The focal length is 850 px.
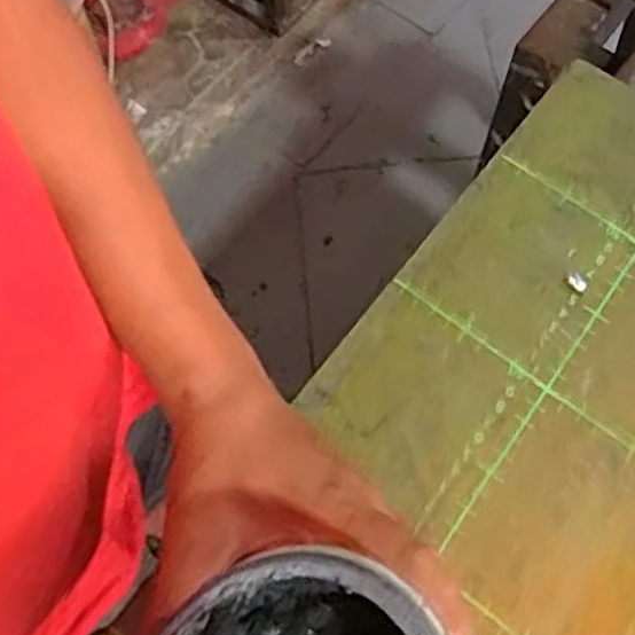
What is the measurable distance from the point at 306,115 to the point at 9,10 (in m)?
1.249

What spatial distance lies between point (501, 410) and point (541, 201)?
0.121 m

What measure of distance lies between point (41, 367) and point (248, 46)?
1392mm

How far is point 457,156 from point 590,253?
1.046 metres

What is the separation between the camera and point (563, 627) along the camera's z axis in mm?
403

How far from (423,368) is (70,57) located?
0.224 metres

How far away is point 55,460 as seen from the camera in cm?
36.9

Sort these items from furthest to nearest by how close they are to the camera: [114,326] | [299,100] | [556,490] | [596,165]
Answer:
[299,100] > [596,165] > [556,490] > [114,326]

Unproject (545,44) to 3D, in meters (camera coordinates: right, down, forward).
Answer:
(0.160, -0.191, 0.559)

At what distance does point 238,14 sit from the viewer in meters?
1.547

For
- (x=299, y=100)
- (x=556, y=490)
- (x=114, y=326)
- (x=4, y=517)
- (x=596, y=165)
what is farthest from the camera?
(x=299, y=100)

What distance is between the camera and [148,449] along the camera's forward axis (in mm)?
644

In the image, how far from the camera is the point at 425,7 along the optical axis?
1.648m

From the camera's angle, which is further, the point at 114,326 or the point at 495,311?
the point at 495,311

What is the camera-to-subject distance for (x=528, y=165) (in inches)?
18.82

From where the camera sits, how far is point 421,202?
4.799ft

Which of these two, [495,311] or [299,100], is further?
[299,100]

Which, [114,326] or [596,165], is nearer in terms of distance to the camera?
[114,326]

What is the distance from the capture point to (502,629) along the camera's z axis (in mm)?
404

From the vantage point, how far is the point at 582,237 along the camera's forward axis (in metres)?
0.460

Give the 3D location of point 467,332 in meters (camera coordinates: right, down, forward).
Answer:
(0.080, 0.007, 0.448)

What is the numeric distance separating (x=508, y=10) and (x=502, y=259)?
1304 millimetres

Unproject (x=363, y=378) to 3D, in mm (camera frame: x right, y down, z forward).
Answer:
(25, 29, 441)
